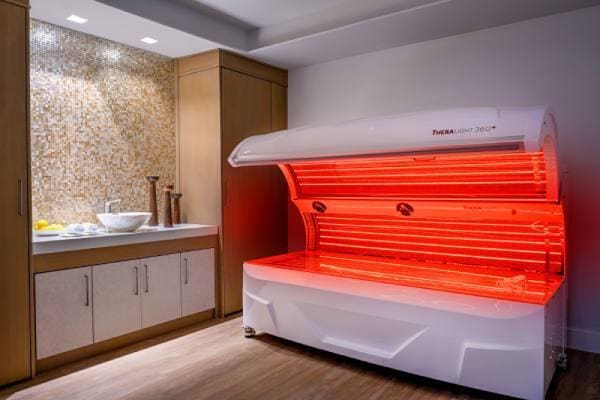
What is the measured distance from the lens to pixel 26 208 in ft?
8.73

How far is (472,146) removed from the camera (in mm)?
2191

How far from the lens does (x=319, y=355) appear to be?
120 inches

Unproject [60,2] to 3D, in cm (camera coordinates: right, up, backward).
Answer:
(-149, 123, -285)

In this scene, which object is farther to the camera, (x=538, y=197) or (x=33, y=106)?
(x=33, y=106)

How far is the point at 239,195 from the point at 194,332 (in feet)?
3.96

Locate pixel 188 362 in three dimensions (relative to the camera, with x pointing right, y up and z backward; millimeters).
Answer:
(-712, -1038, -2928)

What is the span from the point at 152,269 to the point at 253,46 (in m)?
1.98

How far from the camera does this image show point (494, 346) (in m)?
2.29

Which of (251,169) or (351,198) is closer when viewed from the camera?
(351,198)

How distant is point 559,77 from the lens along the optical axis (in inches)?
121

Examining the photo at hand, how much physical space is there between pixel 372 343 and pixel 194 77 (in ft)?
8.79

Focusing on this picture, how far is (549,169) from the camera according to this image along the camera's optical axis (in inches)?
91.4

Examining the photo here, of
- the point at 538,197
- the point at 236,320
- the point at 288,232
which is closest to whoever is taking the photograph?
the point at 538,197

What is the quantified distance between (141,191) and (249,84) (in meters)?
1.33

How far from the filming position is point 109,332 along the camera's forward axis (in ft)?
10.2

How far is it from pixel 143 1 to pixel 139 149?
4.09 feet

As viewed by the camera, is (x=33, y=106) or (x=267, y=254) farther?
(x=267, y=254)

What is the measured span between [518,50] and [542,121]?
1445 mm

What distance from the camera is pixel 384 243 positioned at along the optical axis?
3422 millimetres

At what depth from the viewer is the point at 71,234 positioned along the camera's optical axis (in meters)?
3.13

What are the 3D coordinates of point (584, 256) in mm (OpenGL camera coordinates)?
(1884, -374, -3035)

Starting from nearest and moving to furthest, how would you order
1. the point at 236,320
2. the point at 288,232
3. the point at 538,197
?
the point at 538,197
the point at 236,320
the point at 288,232
